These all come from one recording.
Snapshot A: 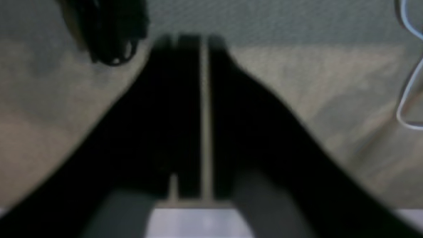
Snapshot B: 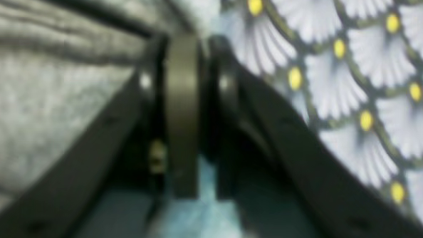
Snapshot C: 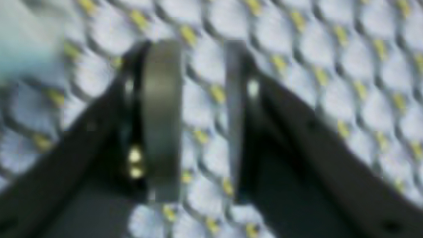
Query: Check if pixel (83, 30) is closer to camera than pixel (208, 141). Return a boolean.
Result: True
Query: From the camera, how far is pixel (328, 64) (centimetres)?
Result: 22.6
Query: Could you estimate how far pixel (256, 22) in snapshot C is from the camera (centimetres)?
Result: 21.0
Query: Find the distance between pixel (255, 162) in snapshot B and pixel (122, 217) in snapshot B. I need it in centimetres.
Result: 3.0
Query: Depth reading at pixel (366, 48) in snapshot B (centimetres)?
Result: 13.4
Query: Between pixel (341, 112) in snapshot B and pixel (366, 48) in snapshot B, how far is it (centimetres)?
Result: 2.4
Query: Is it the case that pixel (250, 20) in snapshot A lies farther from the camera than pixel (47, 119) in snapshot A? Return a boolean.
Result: False
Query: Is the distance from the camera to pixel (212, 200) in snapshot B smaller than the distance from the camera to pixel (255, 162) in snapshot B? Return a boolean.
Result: False
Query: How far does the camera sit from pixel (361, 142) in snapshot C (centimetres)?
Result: 24.5
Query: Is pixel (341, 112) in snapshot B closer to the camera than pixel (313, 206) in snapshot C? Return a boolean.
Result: False
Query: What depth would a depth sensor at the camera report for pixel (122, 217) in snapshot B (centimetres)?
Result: 8.0
